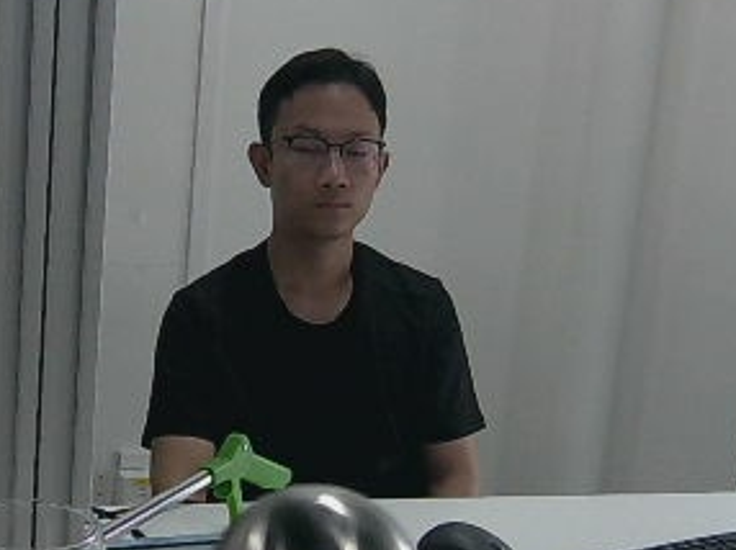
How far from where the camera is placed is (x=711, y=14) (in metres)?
2.471

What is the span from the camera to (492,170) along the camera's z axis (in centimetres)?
285.7

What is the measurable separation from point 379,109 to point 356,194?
5.06 inches

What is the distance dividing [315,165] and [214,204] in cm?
99.9

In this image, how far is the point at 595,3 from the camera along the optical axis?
274.5cm

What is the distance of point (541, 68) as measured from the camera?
2.853 m

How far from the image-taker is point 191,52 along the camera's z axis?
8.407ft

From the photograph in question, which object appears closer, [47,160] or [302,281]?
[47,160]

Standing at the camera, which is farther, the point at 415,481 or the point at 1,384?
the point at 415,481

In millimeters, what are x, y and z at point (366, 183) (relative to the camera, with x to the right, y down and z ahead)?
(-3, -129, 1712)

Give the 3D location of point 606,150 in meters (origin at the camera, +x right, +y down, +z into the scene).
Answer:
(0.498, -0.262, 2.625)

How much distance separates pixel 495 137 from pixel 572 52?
0.249 metres

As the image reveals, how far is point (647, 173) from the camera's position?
2618 mm

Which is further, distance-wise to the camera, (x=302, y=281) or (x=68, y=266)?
(x=302, y=281)

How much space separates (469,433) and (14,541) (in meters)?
1.299

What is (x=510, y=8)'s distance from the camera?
2.806 metres

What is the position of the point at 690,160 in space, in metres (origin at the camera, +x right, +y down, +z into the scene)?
(0.642, -0.227, 2.507)

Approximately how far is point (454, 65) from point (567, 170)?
35.0 cm

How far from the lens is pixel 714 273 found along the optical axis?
96.45 inches

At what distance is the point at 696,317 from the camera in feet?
8.160

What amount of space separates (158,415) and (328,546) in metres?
1.584
